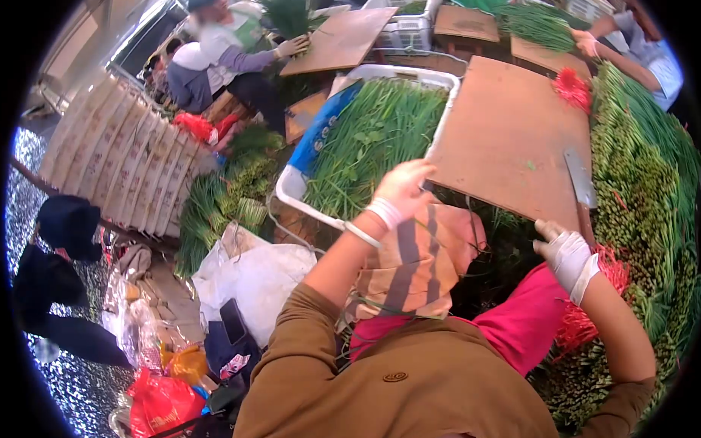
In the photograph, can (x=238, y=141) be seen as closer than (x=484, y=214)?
No

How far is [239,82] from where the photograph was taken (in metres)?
1.039

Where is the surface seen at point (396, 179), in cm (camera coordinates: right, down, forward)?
(8.0, -7.1, 40.0)

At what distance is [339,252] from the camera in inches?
14.50

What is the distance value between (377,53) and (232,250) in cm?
122.4

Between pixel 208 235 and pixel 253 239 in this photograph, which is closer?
pixel 253 239

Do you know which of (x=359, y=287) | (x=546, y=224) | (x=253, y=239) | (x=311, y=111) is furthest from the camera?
(x=311, y=111)

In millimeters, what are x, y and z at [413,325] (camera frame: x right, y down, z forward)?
(121, 206, 405)

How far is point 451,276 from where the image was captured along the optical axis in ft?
1.648

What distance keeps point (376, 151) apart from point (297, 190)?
31.6cm

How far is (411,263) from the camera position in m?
0.439

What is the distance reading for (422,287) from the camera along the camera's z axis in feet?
1.456

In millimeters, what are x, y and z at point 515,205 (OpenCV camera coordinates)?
(388, -33, 446)

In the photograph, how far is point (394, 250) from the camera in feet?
1.457

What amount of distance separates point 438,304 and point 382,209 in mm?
251

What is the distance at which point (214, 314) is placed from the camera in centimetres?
68.1

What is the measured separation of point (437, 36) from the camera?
1.130 m

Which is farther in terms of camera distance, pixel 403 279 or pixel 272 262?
pixel 272 262

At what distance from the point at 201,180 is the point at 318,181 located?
2.845 feet

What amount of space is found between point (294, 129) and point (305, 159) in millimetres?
263

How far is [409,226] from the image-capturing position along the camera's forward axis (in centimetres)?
45.3

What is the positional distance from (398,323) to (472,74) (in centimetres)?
80.3

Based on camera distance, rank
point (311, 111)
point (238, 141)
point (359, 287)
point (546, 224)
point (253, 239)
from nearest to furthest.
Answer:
point (546, 224) → point (359, 287) → point (253, 239) → point (311, 111) → point (238, 141)
